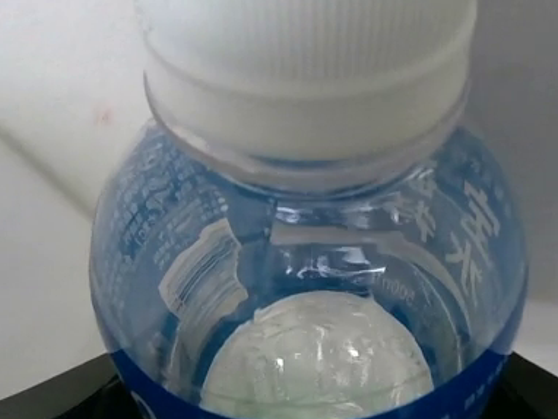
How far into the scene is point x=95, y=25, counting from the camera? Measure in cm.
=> Point x=95, y=25 sits about 11.9 centimeters away.
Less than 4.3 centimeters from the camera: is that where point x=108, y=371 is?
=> no
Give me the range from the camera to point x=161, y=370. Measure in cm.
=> Approximately 8.0 centimeters.
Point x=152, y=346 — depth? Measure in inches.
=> It's 3.2 inches away.
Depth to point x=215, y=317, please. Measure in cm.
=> Depth: 8.1 centimeters.
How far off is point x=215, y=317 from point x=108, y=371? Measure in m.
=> ~0.025 meters
